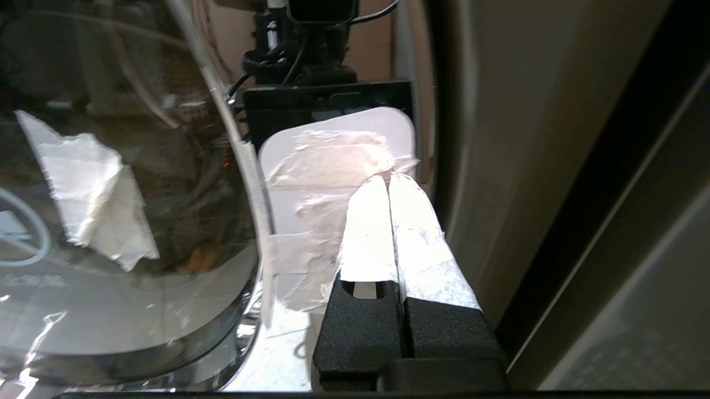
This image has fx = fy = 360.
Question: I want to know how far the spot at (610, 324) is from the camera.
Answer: approx. 8.0 in

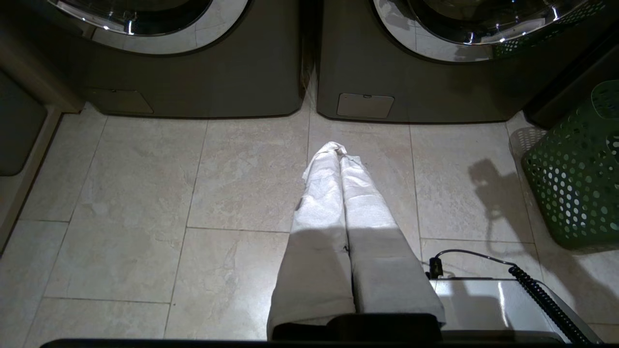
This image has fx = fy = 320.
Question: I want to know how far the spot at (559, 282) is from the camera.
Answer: approx. 33.9 in

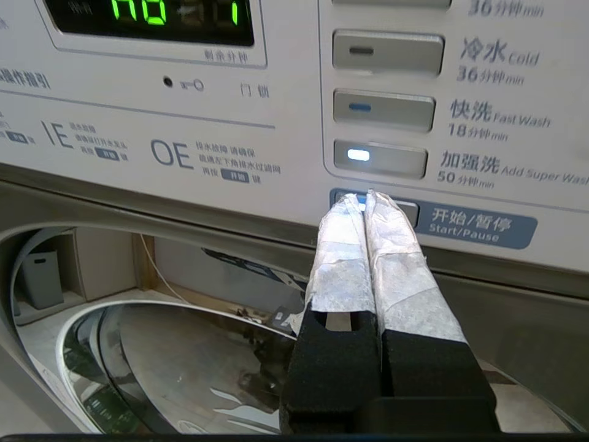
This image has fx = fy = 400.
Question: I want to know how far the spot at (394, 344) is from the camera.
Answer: approx. 3.1 in

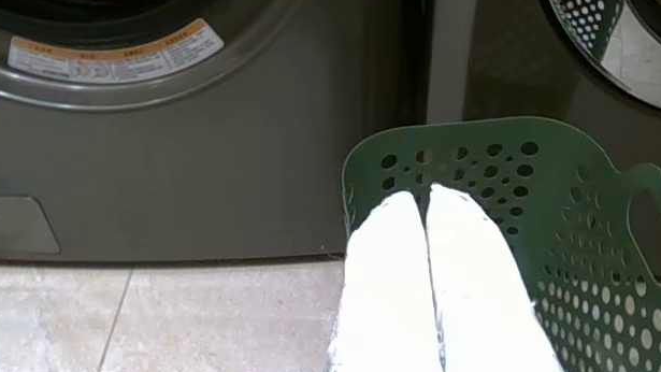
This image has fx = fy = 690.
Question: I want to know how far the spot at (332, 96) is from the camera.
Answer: approx. 32.9 in

